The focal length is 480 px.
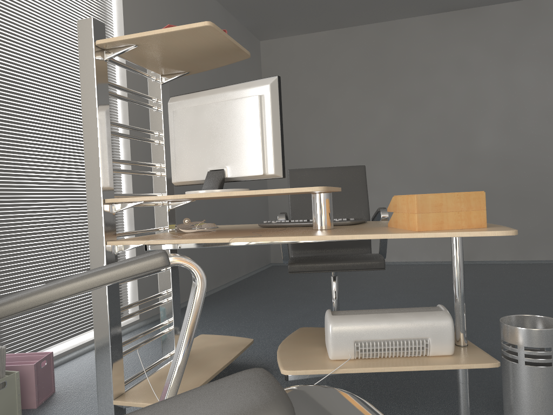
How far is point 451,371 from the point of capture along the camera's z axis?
2.28 meters

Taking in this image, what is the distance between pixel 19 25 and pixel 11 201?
0.96 metres

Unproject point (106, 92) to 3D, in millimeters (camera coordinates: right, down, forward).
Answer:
(-651, -438, 1830)

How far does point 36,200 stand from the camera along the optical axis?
8.79 feet

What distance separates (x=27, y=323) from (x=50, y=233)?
0.51m

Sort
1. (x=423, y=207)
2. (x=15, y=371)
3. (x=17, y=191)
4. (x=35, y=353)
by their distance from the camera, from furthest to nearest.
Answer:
(x=17, y=191) > (x=35, y=353) > (x=15, y=371) > (x=423, y=207)

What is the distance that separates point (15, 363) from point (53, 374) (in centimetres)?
19

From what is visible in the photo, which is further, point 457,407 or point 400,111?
point 400,111

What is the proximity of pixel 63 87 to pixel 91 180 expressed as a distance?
1.43 m

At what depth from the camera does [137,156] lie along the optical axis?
139 inches

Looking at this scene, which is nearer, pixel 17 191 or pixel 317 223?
pixel 317 223

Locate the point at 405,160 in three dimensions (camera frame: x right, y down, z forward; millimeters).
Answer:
(1578, -579, 5866)

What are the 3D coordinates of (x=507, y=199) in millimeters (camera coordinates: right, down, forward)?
(2671, -97, 5541)

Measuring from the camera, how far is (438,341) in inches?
64.7

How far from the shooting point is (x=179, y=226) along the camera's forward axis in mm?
2153

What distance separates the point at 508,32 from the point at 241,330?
466 cm

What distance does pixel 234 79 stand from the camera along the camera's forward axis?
214 inches

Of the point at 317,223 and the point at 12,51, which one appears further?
the point at 12,51

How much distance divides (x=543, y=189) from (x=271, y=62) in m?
3.65

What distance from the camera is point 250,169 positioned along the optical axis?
1.77 m

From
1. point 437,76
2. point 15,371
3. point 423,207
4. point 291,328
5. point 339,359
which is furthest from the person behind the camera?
point 437,76

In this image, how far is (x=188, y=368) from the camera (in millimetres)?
2091

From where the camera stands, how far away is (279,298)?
166 inches
